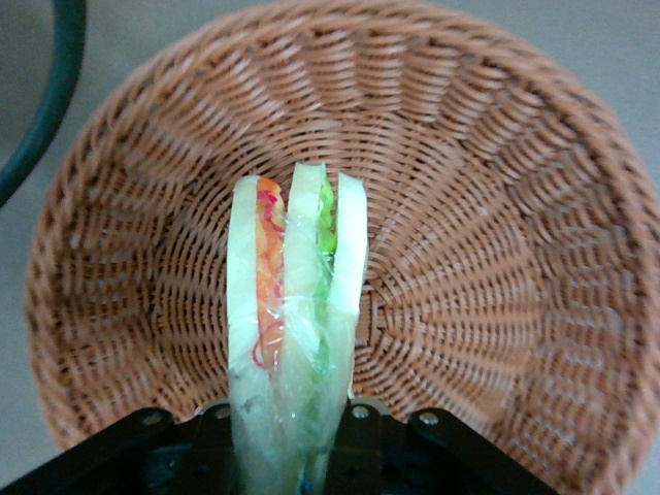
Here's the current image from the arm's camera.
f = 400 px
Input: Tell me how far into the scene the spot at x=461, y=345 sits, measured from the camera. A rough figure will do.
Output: The depth is 0.21 m.
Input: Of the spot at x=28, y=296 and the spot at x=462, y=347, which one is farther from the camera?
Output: I think the spot at x=462, y=347.
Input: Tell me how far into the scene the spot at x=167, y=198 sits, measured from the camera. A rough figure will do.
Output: Roughly 0.21 m from the viewpoint.
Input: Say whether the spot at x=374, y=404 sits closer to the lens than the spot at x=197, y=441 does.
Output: Nope.
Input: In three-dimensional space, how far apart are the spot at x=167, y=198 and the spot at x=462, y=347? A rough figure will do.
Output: It's about 0.18 m.
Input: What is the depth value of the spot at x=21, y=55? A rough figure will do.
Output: About 0.22 m.
